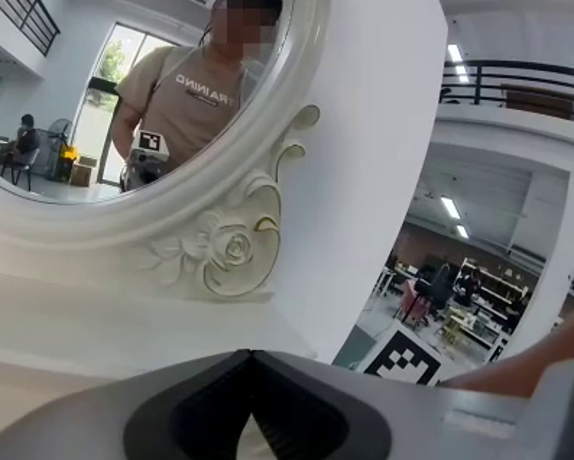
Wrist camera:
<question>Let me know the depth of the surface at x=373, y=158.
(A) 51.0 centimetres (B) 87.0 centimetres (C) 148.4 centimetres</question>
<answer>(A)</answer>
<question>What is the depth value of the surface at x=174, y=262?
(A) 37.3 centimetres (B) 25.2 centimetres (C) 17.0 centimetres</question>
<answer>(B)</answer>
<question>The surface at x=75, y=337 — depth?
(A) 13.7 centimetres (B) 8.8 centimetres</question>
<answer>(A)</answer>
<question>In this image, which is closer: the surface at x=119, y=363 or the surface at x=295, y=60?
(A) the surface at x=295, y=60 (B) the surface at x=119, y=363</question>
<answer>(B)</answer>
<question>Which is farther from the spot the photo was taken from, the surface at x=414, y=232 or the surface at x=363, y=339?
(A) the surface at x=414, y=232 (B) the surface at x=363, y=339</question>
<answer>(A)</answer>
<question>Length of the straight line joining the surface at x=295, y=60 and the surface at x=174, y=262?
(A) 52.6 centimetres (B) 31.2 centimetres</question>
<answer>(B)</answer>
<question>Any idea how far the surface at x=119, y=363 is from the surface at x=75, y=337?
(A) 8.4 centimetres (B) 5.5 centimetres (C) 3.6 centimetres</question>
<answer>(B)</answer>
